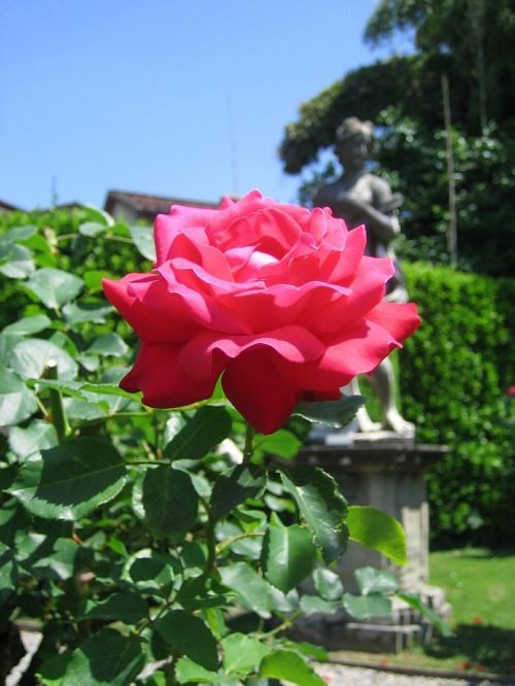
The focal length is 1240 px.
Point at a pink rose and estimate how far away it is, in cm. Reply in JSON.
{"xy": [259, 308], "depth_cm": 45.4}
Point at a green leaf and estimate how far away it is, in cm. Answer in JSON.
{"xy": [70, 479], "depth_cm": 48.8}
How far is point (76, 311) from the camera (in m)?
0.57
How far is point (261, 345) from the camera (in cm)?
45.3
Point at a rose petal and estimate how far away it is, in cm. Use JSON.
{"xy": [234, 346], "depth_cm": 44.9}
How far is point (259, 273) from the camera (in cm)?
46.2
